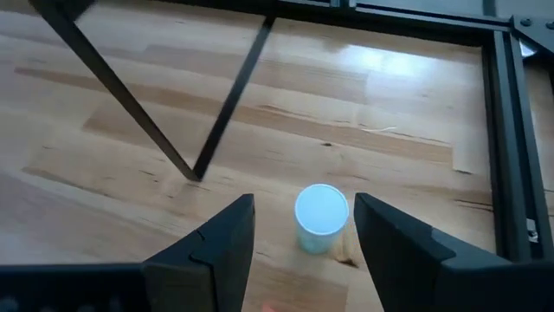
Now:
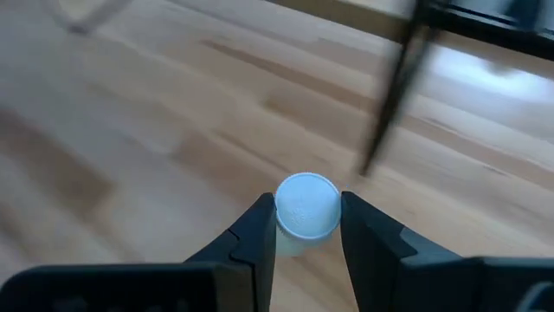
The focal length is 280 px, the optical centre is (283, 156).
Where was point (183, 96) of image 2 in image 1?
out of view
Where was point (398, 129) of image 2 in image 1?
[232, 123]
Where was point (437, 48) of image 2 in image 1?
[269, 35]
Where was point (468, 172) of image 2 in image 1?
[303, 151]
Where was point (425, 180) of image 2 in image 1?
[260, 171]
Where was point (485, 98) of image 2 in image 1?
[315, 75]
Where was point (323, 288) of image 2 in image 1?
out of view
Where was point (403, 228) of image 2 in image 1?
on the gripper
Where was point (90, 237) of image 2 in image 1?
out of view
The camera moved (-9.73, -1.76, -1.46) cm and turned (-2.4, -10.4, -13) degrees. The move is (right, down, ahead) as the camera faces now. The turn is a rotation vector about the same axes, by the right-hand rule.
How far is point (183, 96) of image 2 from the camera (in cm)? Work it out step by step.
Same point in image 1: out of view, so can't triangulate
Estimated depth ~ 29.6 cm
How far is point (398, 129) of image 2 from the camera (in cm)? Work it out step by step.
Same point in image 1: (232, 123)
Lens distortion: small
Without the rotation = (232, 123) rotated by (2.4, 10.4, 13) degrees = (293, 107)
Parallax in x = 293 - 398 = -105 px
Pixels from centre = 293 - 283 = 10 px
Depth = (focal length * move right - pixels from centre * move ahead) / parallax = (280 * (-9.73) - 10 * (-1.46)) / (-105) = (-2724.4 - (-14.6)) / (-105) = -2709.8 / (-105) = 25.8 cm
